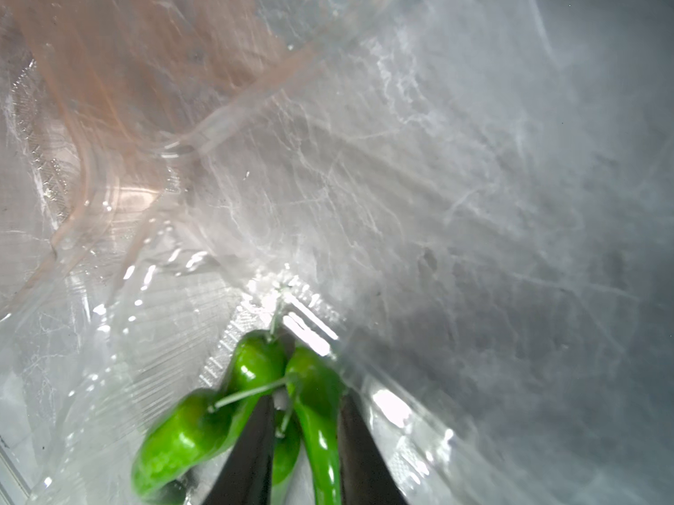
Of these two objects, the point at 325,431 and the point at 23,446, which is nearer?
the point at 325,431

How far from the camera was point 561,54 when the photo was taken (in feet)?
0.32

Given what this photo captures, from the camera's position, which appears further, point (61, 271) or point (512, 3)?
point (61, 271)

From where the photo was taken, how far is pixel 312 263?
128mm

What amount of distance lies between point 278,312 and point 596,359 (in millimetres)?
111

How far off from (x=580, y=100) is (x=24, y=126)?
29.9 centimetres

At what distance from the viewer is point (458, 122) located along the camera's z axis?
10.7cm

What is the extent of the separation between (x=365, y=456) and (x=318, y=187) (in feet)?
0.29

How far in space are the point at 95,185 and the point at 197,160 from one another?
7.9 centimetres

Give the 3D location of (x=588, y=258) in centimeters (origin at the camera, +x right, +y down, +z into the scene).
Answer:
(7.6, 0.2, 10.2)

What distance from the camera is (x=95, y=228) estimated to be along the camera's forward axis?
0.17m

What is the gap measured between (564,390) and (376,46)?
12.7 cm

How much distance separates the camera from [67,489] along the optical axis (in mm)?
196

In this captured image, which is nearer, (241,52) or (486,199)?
(486,199)

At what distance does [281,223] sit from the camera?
0.13m

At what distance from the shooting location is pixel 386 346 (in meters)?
0.12

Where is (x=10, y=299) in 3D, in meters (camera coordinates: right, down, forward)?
(-0.243, 0.033, 0.199)

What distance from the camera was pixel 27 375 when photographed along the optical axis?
0.20 meters

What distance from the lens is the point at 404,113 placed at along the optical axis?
112 mm

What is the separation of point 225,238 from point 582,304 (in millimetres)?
136

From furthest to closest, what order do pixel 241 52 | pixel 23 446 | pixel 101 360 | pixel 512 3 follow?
1. pixel 23 446
2. pixel 101 360
3. pixel 241 52
4. pixel 512 3

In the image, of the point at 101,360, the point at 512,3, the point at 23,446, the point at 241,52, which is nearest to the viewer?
the point at 512,3

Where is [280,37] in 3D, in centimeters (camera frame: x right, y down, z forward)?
(-2.4, -8.5, 12.2)
